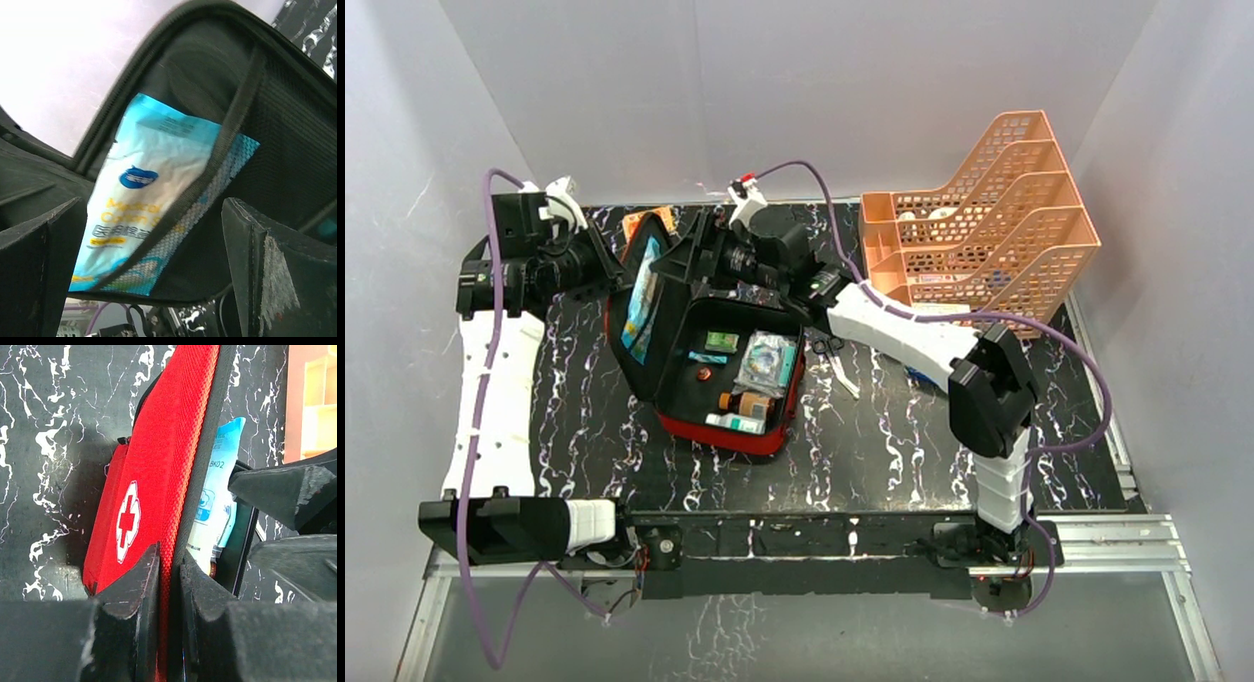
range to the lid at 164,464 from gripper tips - 4.6 centimeters
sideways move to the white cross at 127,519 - Left 2.8 centimeters
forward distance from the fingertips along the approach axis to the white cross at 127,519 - 3.3 centimeters
